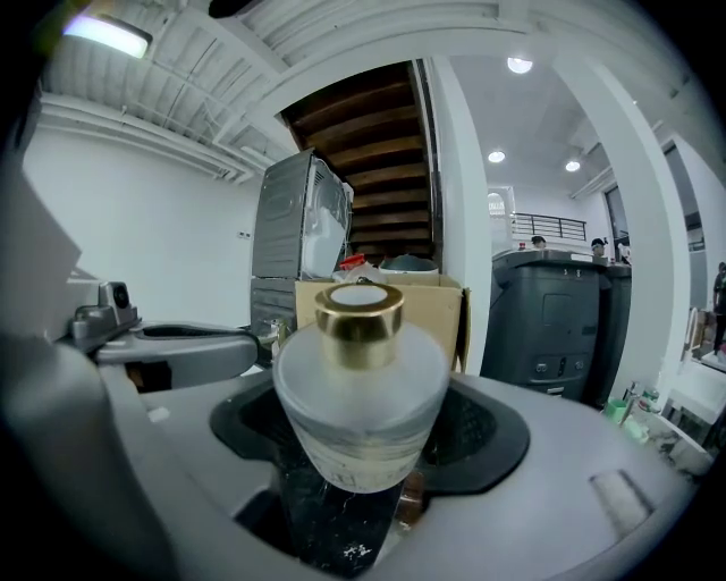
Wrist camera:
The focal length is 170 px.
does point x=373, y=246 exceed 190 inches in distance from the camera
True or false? false
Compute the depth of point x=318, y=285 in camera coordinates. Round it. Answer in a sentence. Point x=318, y=285 is at a depth of 20 inches.
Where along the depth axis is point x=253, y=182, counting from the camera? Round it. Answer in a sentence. The picture puts point x=253, y=182 at a depth of 85 inches.
